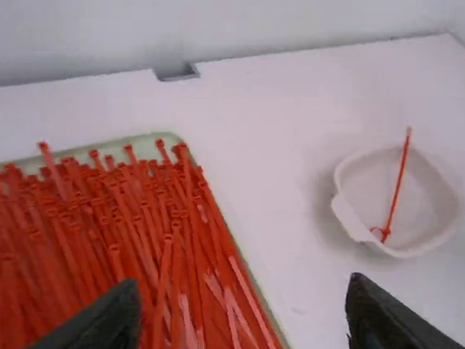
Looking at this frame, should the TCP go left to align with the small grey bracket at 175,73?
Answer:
Yes
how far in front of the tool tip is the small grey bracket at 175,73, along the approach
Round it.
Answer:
43 centimeters.
